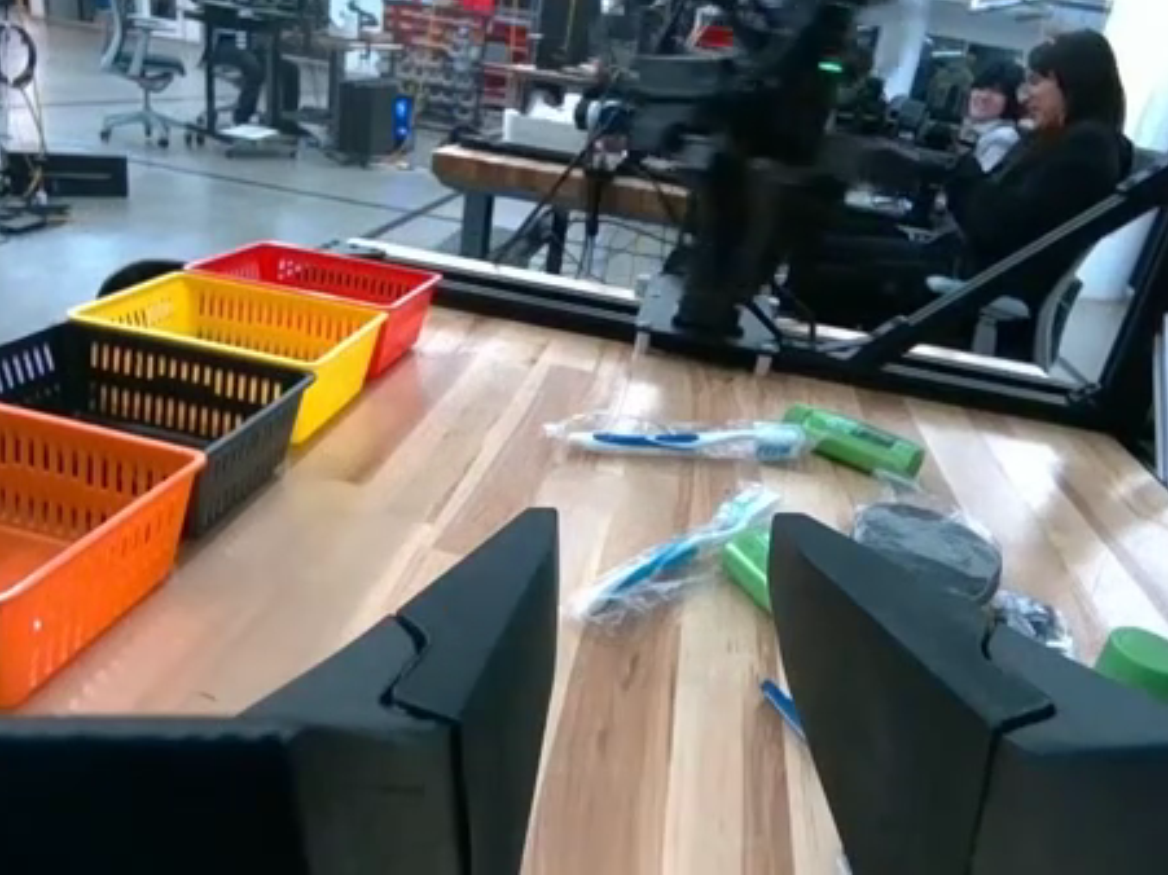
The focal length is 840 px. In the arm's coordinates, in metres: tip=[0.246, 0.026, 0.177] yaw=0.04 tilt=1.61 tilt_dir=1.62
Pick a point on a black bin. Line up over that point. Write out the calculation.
Black bin: pixel (164, 392)
Spot straight below the gripper: below the image
Offset right in the image: about -0.236 m
Offset up in the image: about 0.351 m
Image right, in the arm's axes = (cos(yaw), sin(yaw)) = (cos(0.04), sin(0.04)) = (0.999, 0.040)
Image up, in the arm's axes = (-sin(yaw), cos(yaw)) = (-0.040, 0.999)
Move = offset right * image right + offset up * image up = -0.236 * (0.999, 0.040) + 0.351 * (-0.040, 0.999) = (-0.250, 0.341) m
New position = tip + move = (0.246, 0.026) + (-0.250, 0.341) = (-0.004, 0.367) m
Length of the move = sqrt((-0.250)^2 + 0.341^2) = 0.423 m
Lined up before moving (within 0.02 m)? 0.423 >= 0.02, so no
